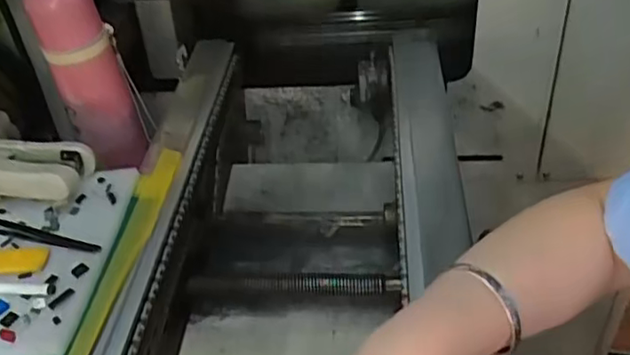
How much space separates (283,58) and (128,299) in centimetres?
72.7

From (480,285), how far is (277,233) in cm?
29.3

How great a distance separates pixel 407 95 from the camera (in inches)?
27.65

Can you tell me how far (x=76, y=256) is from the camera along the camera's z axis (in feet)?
1.48

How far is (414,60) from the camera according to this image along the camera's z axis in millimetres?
684

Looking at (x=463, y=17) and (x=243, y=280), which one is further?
(x=463, y=17)

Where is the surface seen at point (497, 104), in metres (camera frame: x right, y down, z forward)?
(0.218, -0.087, 0.755)

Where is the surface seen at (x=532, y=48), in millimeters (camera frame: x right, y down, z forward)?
(249, -148, 723)

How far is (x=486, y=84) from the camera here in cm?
73.1

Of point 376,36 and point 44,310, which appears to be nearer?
point 44,310

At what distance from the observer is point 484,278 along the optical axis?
34.4cm

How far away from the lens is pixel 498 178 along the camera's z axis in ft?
2.69

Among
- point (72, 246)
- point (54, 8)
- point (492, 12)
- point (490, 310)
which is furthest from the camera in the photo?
point (492, 12)

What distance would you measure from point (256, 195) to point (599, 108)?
458 mm

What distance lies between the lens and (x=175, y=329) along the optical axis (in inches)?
21.92

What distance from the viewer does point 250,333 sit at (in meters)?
0.55

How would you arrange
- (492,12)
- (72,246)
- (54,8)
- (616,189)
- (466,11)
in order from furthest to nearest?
(466,11) → (492,12) → (54,8) → (72,246) → (616,189)

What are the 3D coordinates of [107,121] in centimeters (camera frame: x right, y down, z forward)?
(-20.9, -5.6, 61.7)

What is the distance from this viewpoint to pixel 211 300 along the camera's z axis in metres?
0.56

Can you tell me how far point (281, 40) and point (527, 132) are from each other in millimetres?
440

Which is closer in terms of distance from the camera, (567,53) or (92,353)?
(92,353)

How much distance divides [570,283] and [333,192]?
1.228 ft

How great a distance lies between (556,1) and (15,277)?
607 mm
